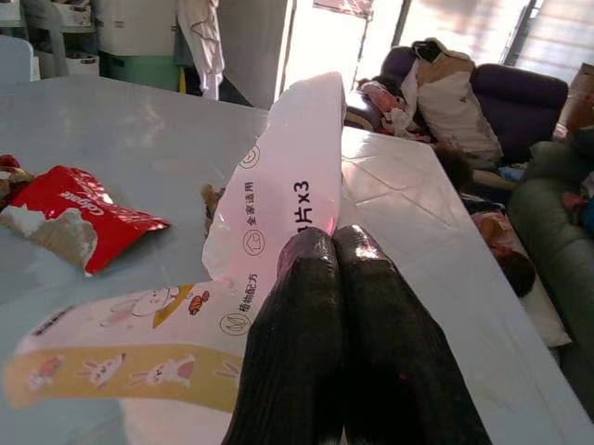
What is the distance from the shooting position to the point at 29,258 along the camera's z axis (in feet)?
0.925

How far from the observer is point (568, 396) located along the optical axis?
0.263 m

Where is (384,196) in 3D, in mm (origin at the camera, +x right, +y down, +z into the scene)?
(120, -26, 518)

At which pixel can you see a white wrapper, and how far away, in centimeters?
(279, 198), 12.8 centimeters

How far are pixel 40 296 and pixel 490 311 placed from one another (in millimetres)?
351

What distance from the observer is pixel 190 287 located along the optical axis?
0.151 m

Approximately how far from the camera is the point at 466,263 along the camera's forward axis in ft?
1.295

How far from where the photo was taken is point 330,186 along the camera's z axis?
121mm

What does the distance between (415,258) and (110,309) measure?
304 millimetres

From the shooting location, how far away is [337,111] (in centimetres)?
12.3

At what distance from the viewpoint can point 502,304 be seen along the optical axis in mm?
343

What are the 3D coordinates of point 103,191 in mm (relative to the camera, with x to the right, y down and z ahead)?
(-184, -22, 357)

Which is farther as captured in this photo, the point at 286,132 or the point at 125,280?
the point at 125,280

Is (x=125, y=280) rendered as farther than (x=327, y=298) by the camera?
Yes

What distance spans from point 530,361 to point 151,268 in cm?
29.9

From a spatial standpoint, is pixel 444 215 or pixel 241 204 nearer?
pixel 241 204

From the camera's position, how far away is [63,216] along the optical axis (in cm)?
30.0
